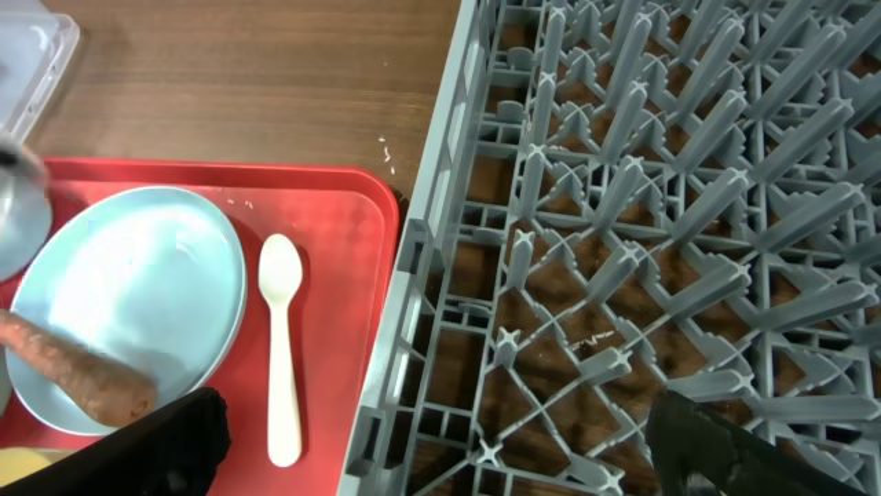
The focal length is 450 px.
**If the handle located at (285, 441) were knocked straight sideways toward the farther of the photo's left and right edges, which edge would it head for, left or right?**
Right.

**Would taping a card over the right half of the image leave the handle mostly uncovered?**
Yes.

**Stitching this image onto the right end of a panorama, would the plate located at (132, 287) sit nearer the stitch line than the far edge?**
Yes.

